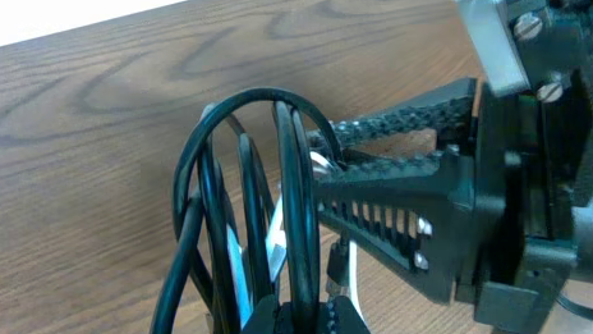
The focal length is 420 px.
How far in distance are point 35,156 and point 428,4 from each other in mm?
560

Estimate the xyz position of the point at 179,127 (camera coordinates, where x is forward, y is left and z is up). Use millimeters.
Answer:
(440, 123, 42)

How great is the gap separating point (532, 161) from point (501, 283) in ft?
0.136

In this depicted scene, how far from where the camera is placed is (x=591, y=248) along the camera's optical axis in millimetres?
134

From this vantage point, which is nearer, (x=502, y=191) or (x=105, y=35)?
(x=502, y=191)

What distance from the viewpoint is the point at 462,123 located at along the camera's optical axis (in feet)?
0.564

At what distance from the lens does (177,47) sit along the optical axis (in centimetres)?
49.1

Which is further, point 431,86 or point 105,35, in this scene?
point 431,86

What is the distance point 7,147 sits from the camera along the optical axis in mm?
393

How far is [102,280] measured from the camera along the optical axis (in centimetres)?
35.3

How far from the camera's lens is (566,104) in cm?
11.9

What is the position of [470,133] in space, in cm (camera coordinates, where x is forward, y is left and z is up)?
(17.2, -7.3, 1.4)

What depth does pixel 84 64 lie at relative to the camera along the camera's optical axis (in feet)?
1.491

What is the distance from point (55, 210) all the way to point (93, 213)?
0.032 m

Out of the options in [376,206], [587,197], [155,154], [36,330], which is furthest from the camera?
[155,154]

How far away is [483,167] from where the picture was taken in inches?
5.37

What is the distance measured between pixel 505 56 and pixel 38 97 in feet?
1.473

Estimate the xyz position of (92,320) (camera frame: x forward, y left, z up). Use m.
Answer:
(0.336, 0.165, -0.124)

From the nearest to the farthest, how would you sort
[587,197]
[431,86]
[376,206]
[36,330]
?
[587,197] < [376,206] < [36,330] < [431,86]

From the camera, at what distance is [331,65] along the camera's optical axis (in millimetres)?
527

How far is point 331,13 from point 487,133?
0.474 m

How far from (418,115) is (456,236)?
0.060 m
